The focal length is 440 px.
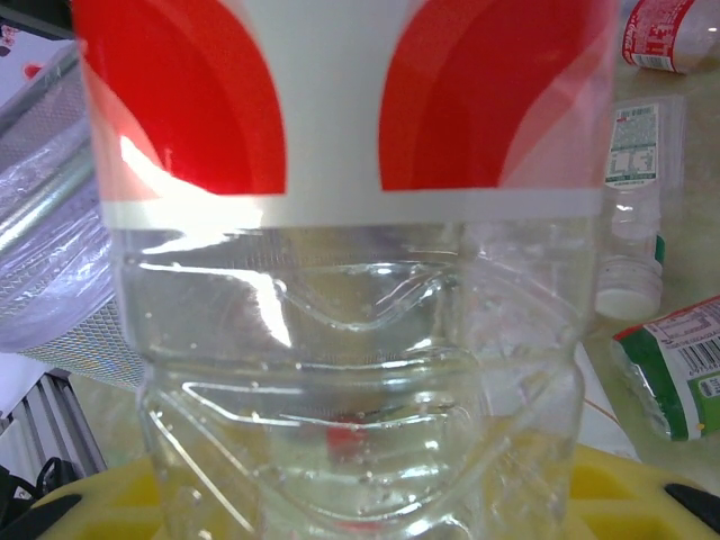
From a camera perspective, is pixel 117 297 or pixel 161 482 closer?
pixel 161 482

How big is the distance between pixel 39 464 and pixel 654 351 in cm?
68.0

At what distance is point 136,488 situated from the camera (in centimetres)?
6.5

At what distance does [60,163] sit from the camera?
0.461 feet

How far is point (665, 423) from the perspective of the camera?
0.22 meters

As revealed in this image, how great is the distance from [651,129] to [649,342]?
0.16m

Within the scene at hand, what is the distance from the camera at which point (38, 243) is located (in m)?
0.15

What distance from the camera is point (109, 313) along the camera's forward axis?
182 mm

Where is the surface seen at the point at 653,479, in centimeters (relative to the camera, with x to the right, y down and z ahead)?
(4.2, 3.0, 6.3)

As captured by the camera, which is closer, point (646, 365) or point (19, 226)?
point (19, 226)

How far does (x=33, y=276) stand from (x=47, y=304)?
1.6 centimetres

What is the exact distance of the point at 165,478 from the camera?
0.223 feet

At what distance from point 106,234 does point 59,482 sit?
483 mm

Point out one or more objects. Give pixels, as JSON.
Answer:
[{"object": "red-and-white label", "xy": [332, 135]}]

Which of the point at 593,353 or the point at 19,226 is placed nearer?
the point at 19,226

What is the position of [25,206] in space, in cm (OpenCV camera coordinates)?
(-10.9, -2.1, 13.9)

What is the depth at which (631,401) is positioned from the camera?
0.881 feet

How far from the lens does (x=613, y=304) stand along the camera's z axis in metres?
0.27
